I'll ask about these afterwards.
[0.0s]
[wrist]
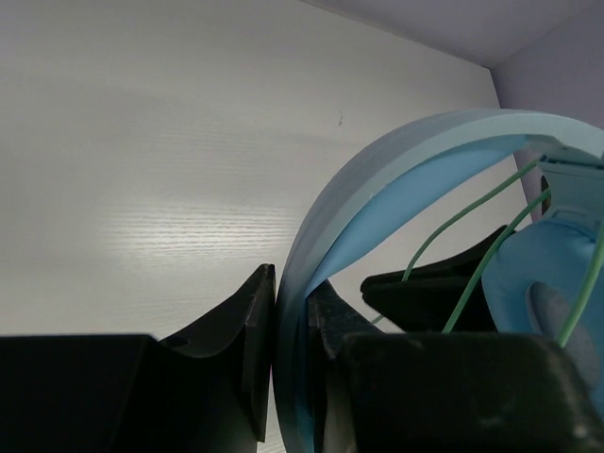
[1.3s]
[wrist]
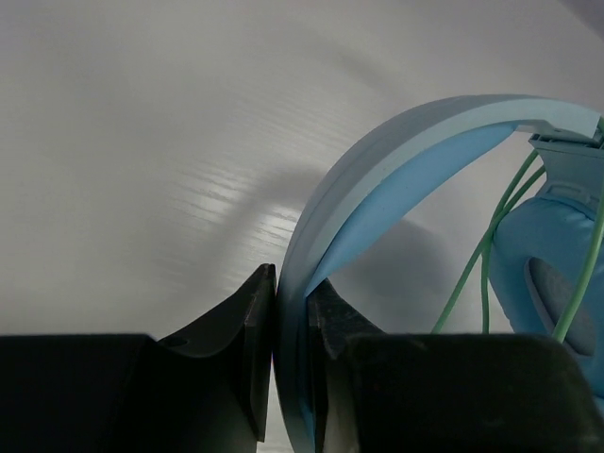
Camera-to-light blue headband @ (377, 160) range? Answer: 10 centimetres
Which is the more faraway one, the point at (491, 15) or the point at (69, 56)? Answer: The point at (491, 15)
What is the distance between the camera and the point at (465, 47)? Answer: 31 centimetres
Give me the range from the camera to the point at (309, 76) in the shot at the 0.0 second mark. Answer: 51 centimetres
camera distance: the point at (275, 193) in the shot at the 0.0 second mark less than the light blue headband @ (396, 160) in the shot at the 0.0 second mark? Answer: No
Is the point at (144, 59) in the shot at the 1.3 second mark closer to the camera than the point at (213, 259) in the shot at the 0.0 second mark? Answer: Yes
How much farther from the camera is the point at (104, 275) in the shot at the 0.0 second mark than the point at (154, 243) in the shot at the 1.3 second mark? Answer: 13 centimetres
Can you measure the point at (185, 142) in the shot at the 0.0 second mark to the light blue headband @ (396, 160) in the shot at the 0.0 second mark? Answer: 33 centimetres
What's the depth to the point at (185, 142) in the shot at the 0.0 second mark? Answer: 39 centimetres
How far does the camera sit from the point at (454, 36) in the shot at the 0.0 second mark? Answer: 69 centimetres
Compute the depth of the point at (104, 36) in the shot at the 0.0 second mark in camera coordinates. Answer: 37 centimetres
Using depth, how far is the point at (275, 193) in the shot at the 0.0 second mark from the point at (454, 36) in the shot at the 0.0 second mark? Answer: 52 centimetres
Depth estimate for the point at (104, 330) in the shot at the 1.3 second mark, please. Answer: 18 centimetres
